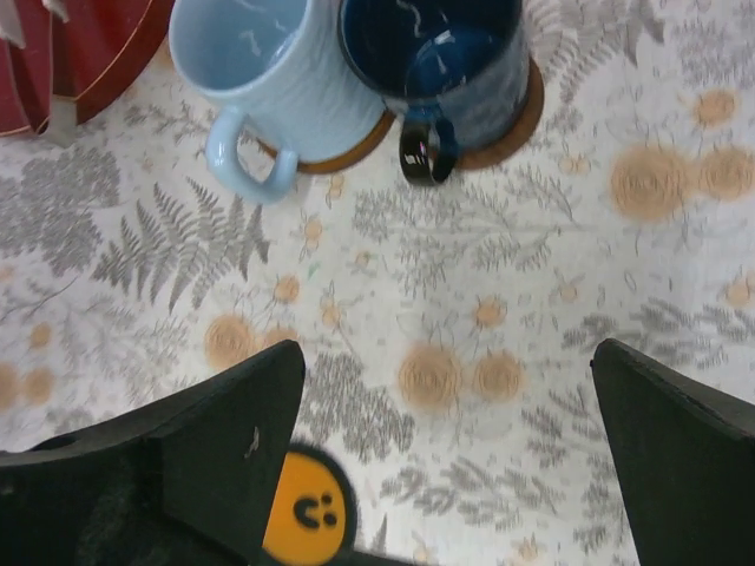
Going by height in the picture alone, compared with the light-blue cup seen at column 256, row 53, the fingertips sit lower.
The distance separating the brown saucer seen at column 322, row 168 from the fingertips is 0.228 meters.
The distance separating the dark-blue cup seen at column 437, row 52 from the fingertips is 0.229 meters.
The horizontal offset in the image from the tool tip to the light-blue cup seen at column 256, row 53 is 0.124 meters left.
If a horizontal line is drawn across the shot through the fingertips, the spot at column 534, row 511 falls below it.
